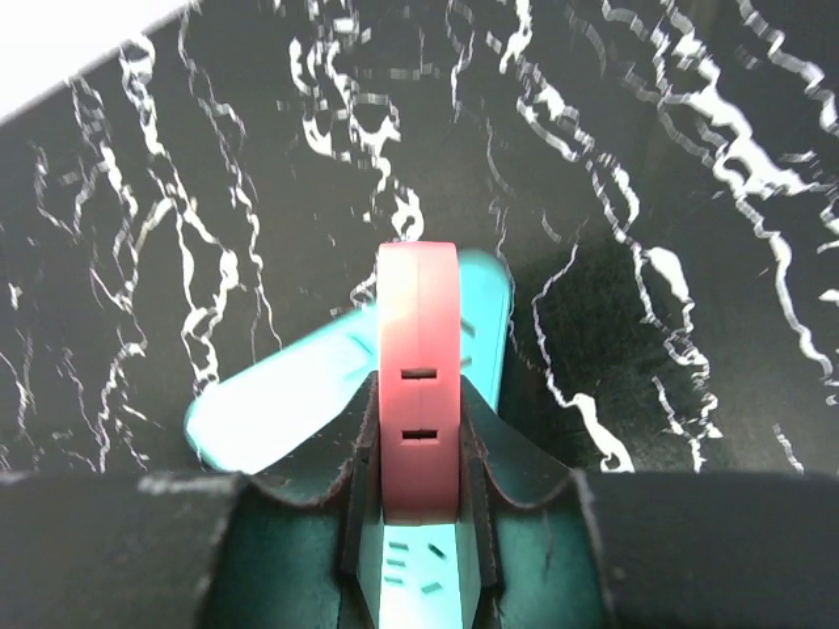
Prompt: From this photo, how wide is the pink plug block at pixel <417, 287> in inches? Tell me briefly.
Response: Close to 0.6 inches.

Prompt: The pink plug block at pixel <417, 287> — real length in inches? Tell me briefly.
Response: 2.3 inches, roughly.

